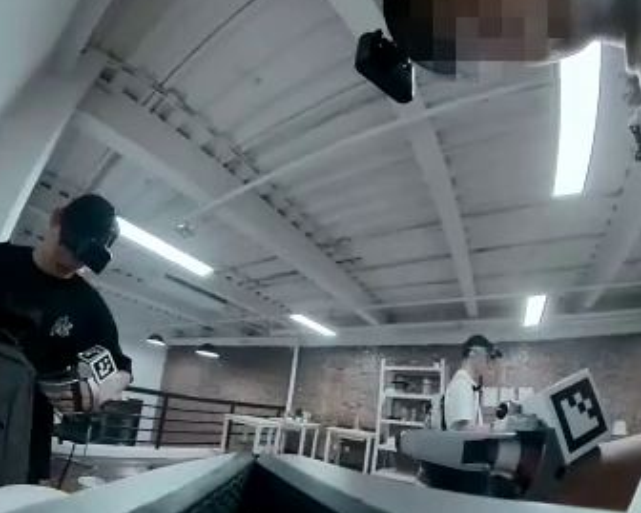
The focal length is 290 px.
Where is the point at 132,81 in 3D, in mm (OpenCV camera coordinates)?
(-1204, -1301, 1636)

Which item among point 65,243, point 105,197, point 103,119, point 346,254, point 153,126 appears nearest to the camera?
point 65,243

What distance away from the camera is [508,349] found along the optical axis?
4.347 metres

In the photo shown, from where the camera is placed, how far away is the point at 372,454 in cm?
420.1

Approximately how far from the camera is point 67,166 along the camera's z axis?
7.428ft

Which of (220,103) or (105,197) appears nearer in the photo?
(220,103)

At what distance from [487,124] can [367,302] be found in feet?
10.717

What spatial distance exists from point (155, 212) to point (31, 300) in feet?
9.217

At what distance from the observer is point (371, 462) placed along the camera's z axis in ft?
13.734

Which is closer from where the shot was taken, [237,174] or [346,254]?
[237,174]

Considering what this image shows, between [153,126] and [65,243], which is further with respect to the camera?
[153,126]

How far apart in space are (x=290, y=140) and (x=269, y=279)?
2762mm

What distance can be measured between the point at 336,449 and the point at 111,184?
18.152ft

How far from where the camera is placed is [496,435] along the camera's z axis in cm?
21.0

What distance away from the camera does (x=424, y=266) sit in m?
3.792

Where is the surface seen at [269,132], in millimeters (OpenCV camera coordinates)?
(-351, -954, 2155)

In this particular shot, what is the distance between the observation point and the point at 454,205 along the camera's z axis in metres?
2.292

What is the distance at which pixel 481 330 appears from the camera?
4.589 metres

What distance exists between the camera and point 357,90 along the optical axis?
6.029 feet

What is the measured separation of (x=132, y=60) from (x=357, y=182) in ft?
6.456

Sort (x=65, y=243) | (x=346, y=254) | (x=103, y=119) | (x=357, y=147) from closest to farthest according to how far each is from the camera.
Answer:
(x=65, y=243) < (x=103, y=119) < (x=357, y=147) < (x=346, y=254)

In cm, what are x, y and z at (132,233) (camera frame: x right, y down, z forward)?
(-166.9, -27.3, 226.4)

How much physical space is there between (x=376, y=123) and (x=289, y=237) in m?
1.467
